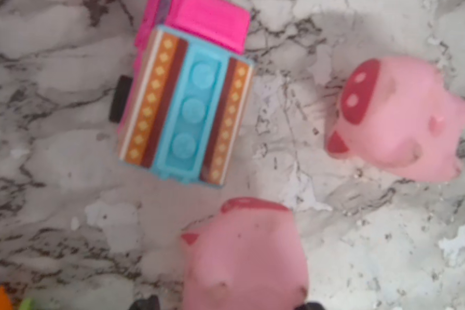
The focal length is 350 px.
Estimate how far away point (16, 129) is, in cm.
9.8
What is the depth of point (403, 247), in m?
0.129
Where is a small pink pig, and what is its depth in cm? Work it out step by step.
Pixel: (246, 263)
Endpoints: (183, 293), (306, 293)
Apparent span = 306 - 183 = 123 px
Physical span ≈ 3.1 cm
Distance from the camera = focal length * physical span / apparent span = 350 * 3.1 / 123 = 8.8 cm
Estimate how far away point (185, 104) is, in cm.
7.8
